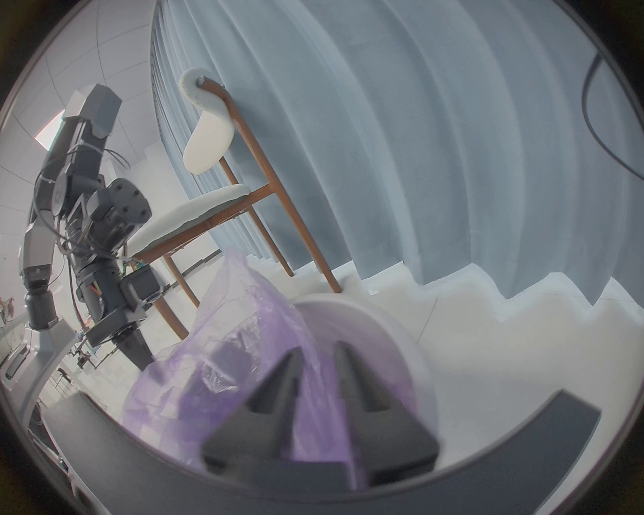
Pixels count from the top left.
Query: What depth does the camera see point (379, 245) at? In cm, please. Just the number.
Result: 45.6
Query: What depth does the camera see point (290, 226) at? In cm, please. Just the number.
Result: 70.3
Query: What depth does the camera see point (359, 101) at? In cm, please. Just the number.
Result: 23.4
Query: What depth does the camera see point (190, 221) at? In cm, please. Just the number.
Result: 29.6
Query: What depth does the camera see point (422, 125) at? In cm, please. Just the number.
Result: 22.1
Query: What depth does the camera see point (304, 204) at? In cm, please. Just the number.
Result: 54.0
